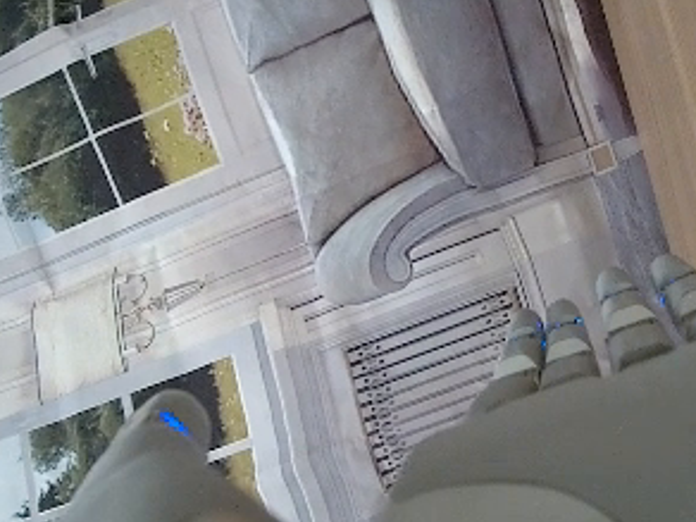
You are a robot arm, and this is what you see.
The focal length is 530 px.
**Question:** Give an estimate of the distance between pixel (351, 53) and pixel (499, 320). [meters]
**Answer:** 0.303 m

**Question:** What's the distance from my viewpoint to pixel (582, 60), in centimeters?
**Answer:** 50.4 cm

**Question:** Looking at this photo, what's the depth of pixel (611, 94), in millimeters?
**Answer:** 494 mm

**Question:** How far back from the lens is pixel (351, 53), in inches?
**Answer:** 22.7 in

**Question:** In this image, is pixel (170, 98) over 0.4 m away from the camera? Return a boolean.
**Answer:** true

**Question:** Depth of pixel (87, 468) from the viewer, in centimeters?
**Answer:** 65.2 cm

